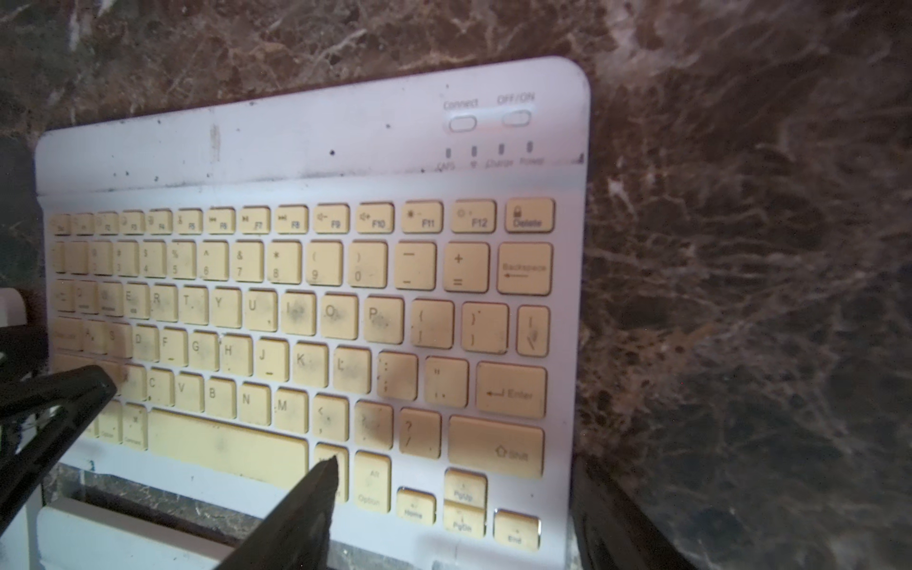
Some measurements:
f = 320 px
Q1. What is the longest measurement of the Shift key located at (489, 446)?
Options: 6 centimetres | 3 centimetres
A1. 3 centimetres

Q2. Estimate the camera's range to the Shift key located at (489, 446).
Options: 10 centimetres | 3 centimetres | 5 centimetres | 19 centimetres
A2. 10 centimetres

